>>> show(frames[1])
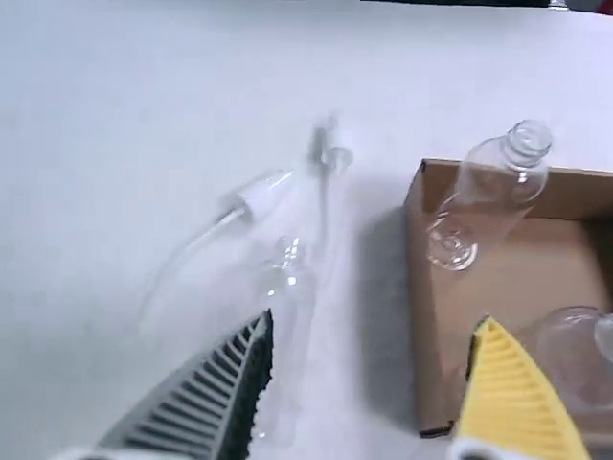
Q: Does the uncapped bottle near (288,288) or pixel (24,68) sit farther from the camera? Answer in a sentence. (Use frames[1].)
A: Out of the uncapped bottle near (288,288) and pixel (24,68), the one further from the camera is pixel (24,68).
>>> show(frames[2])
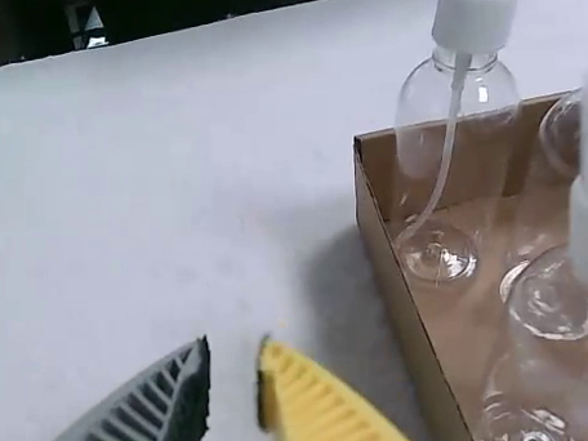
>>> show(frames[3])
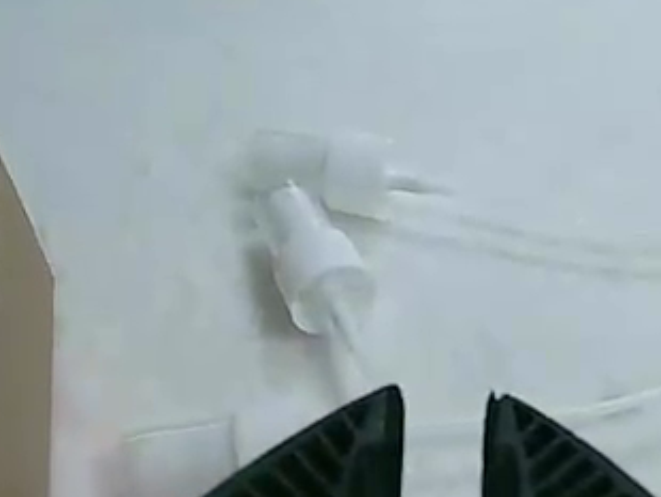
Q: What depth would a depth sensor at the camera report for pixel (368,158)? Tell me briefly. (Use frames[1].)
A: From the lens, pixel (368,158) is about 0.32 metres away.
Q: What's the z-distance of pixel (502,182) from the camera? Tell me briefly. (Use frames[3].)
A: The distance from the camera to pixel (502,182) is 0.28 metres.
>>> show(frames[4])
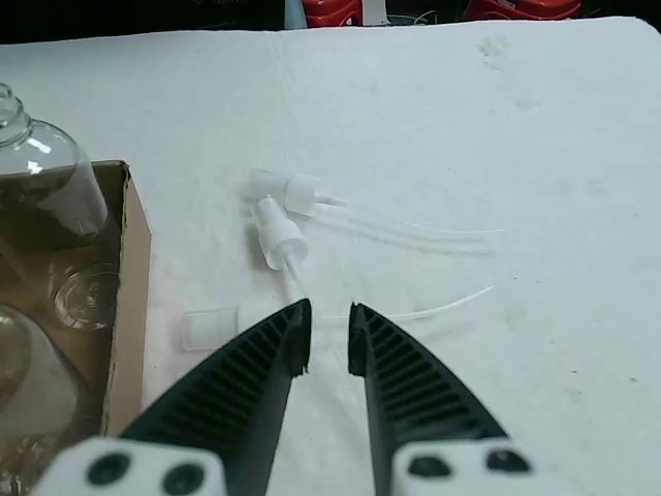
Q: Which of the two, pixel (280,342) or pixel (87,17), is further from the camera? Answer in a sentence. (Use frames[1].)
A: From the camera's viewpoint, the farther of pixel (280,342) and pixel (87,17) is pixel (87,17).
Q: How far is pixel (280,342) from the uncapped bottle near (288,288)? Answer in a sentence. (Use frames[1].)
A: Pixel (280,342) and the uncapped bottle near (288,288) sit about 0.03 metres from each other.
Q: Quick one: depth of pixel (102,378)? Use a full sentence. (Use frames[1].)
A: The distance from the camera to pixel (102,378) comes out to 0.24 metres.
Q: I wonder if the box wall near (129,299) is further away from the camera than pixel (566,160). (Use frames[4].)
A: No.
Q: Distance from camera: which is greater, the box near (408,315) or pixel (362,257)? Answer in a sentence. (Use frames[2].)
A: Measured from the camera, the farther of the box near (408,315) and pixel (362,257) is pixel (362,257).
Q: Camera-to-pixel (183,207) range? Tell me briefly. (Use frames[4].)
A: Pixel (183,207) is at a depth of 0.27 metres.
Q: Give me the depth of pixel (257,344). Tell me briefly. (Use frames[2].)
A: Pixel (257,344) sits 0.25 metres from the camera.
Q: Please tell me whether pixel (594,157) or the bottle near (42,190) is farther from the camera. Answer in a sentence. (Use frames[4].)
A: Depth comparison of pixel (594,157) and the bottle near (42,190): the farther is pixel (594,157).
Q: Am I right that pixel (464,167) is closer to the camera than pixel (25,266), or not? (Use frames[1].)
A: Yes.
